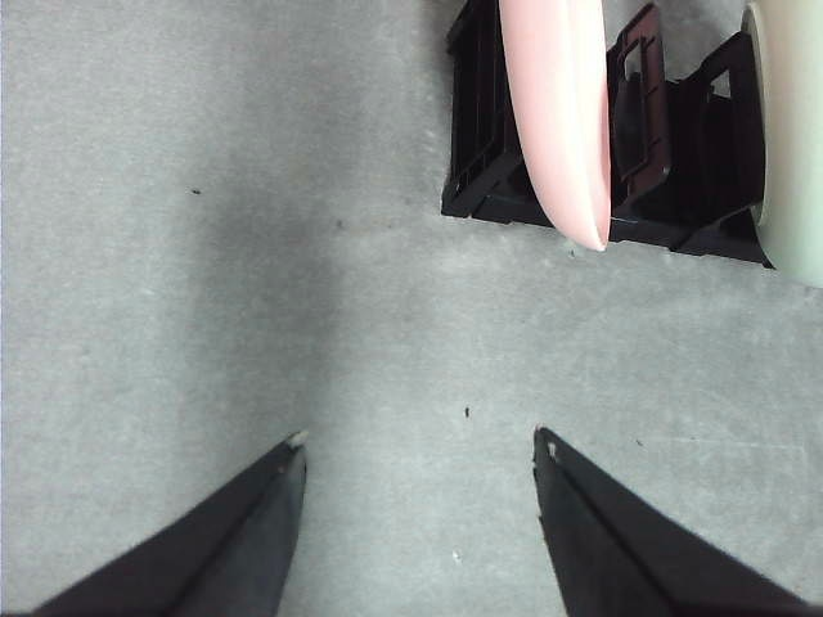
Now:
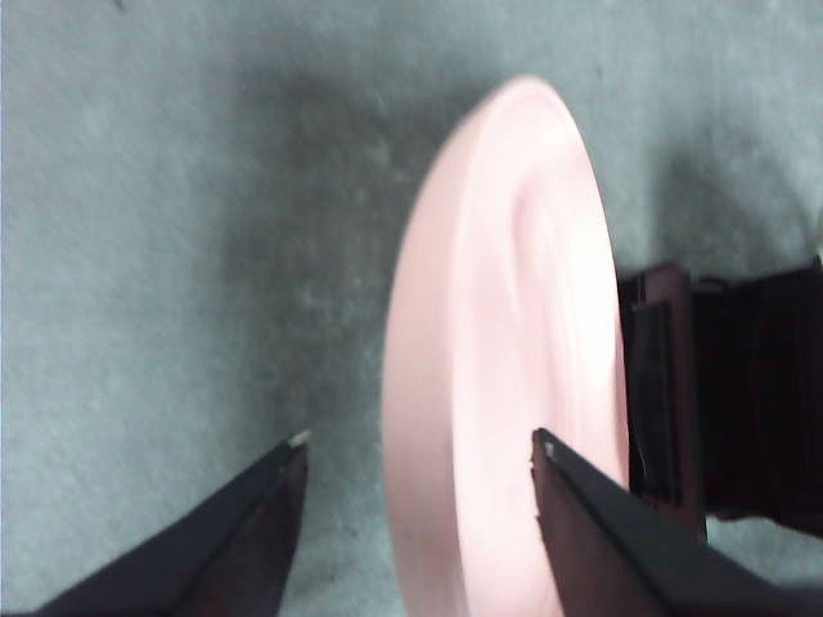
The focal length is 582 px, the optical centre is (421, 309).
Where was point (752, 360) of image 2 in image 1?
[699, 122]
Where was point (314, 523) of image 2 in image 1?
[379, 192]
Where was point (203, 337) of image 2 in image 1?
[304, 46]
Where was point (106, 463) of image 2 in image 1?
[229, 115]
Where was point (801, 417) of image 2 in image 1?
[733, 146]
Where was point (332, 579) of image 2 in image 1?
[391, 232]
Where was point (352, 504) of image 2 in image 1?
[408, 185]
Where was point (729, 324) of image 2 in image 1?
[683, 101]
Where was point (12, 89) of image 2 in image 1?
out of view
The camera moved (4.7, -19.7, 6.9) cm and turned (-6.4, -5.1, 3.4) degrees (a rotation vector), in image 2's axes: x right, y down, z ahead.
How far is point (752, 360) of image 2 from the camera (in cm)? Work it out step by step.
Match in image 1: (699, 122)
Lens distortion: small
Corrected for the turn = (699, 122) rotated by (6.4, 5.1, -3.4) degrees = (766, 16)
Shift in y = 16 - 360 = -344 px
Pixels from centre = 16 - 309 = -293 px
Depth = (focal length * move down - pixels from centre * move ahead) / shift = (582 * (-19.7) - (-293) * 6.9) / (-344) = (-11465.4 - (-2021.7)) / (-344) = -9443.7 / (-344) = 27.5 cm
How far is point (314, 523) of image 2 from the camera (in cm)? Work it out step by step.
Match in image 1: (379, 192)
Lens distortion: small
Corrected for the turn = (379, 192) rotated by (6.4, 5.1, -3.4) degrees = (421, 124)
Shift in y = 124 - 523 = -399 px
Pixels from centre = 124 - 309 = -185 px
Depth = (focal length * move down - pixels from centre * move ahead) / shift = (582 * (-19.7) - (-185) * 6.9) / (-399) = (-11465.4 - (-1276.5)) / (-399) = -10188.9 / (-399) = 25.5 cm
